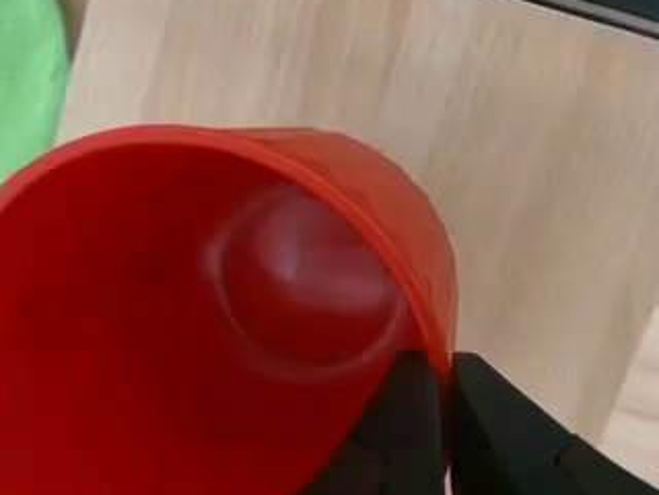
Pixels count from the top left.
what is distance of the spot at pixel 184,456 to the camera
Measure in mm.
about 143mm
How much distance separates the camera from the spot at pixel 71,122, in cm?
about 23.2cm
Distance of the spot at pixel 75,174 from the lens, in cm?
about 11.1cm
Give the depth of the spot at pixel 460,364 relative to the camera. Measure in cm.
about 9.9cm
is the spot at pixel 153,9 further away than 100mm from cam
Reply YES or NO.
YES
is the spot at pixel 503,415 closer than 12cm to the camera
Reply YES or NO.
YES
